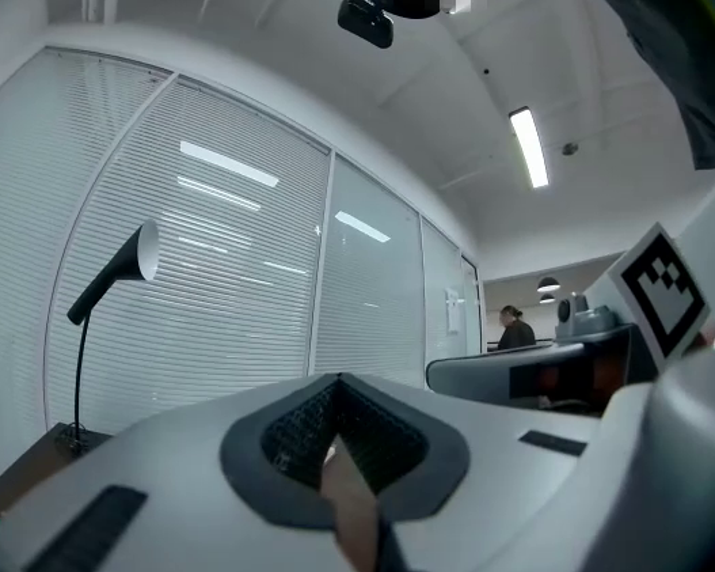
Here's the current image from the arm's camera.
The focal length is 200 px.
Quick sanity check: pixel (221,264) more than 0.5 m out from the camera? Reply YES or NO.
YES
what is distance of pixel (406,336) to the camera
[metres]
1.43 m
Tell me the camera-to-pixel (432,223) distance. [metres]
2.03 m
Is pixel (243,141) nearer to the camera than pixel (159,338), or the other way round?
pixel (159,338)
